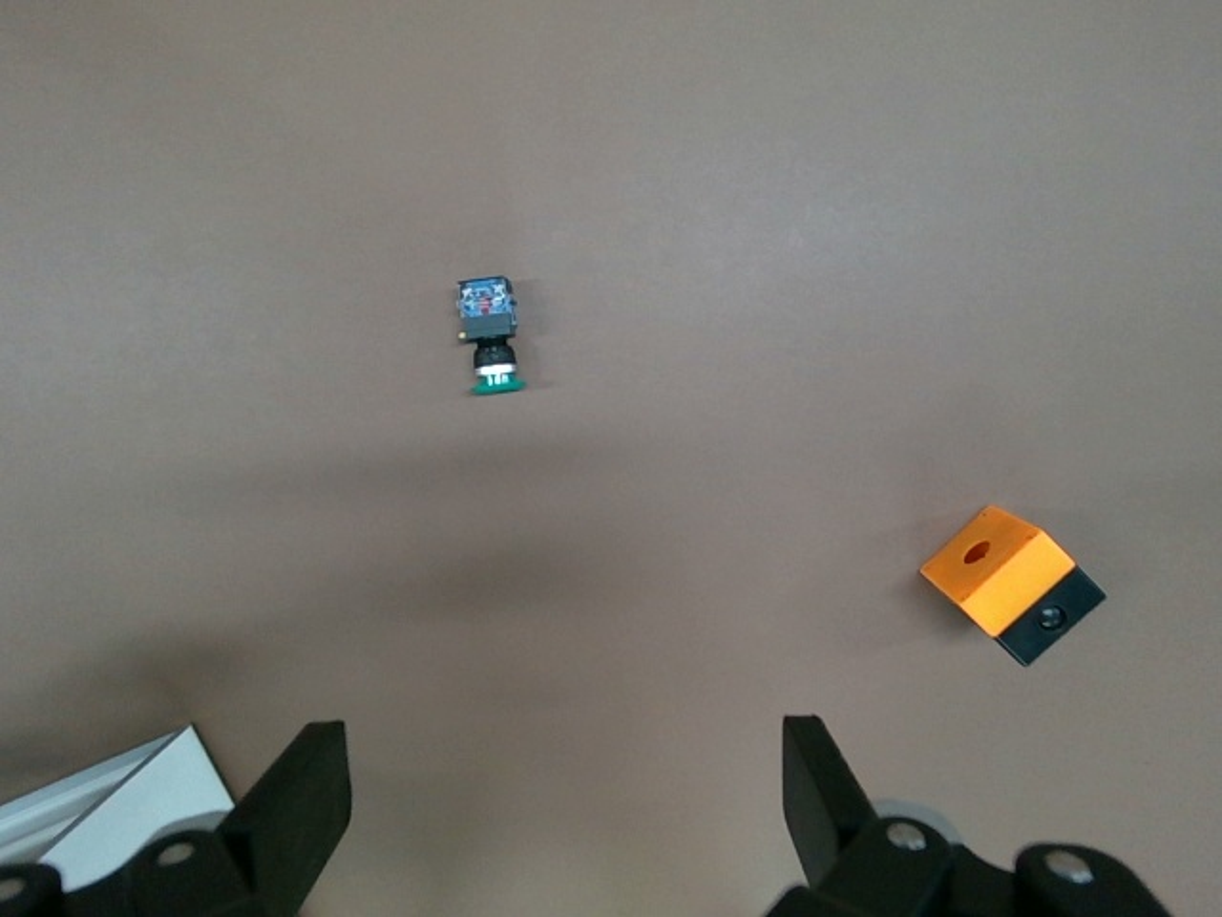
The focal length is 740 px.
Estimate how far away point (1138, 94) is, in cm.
49.2
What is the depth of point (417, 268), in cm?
52.5
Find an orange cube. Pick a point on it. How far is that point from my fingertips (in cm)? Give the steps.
Where the fingertips would meet: pixel (566, 730), depth ≈ 16.4 cm
Orange cube: pixel (1011, 577), depth ≈ 47.9 cm
Ahead = object depth - fingertip depth = 47.9 - 16.4 = 31.5 cm
Right of the fingertips ≈ 26.9 cm
Down from the fingertips ≈ 1.6 cm
Straight-line distance = √(ahead² + right² + down²) = √(31.5² + 26.9² + 1.6²) = 41.5 cm
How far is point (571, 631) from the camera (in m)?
0.572
